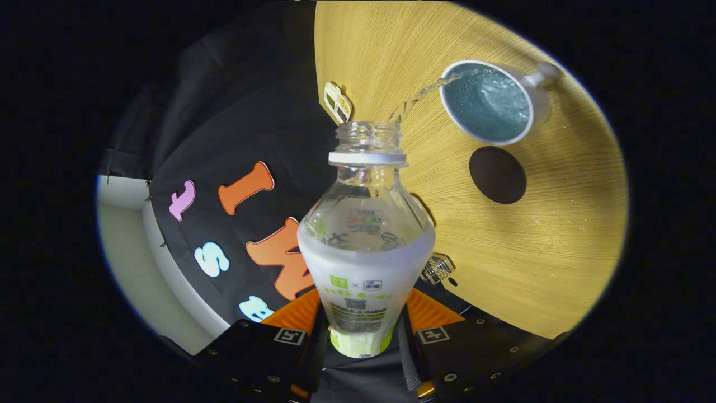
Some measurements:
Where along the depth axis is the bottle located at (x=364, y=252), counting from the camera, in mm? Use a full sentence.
The camera sees the bottle located at (x=364, y=252) at a depth of 65 mm.
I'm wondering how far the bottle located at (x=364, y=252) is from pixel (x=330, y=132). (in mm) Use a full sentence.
A string stretched from pixel (x=330, y=132) to the bottle located at (x=364, y=252) would measure 789 mm.
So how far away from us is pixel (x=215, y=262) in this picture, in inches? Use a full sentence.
The distance from the camera to pixel (x=215, y=262) is 26.3 in.
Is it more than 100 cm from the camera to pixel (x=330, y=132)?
no
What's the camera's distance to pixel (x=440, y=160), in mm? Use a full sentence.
From the lens, pixel (x=440, y=160) is about 349 mm away.
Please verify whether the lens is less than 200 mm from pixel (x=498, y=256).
no
